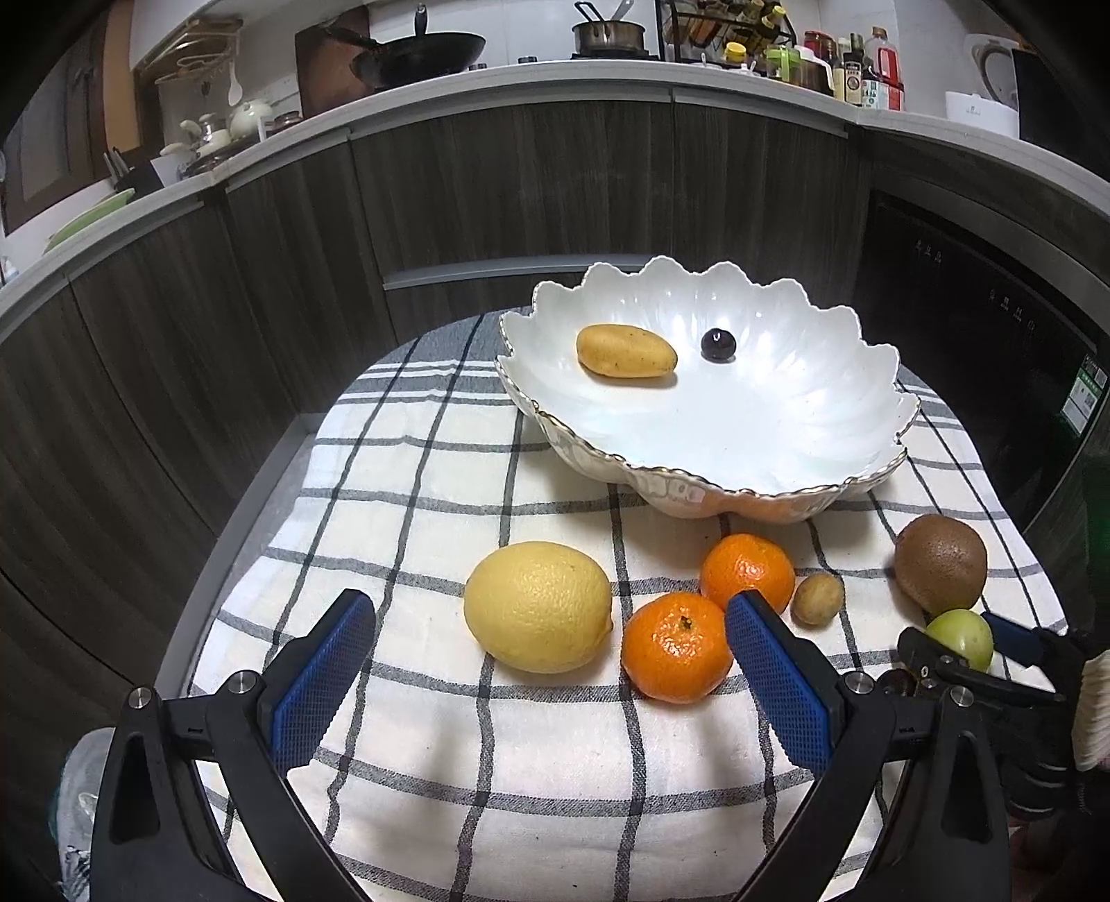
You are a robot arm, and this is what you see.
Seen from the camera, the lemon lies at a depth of 14.9 cm.
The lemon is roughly 5.8 cm across.
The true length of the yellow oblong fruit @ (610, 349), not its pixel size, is 7.2 cm.
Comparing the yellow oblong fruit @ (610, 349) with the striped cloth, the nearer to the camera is the striped cloth.
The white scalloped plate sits 27.0 cm from the camera.
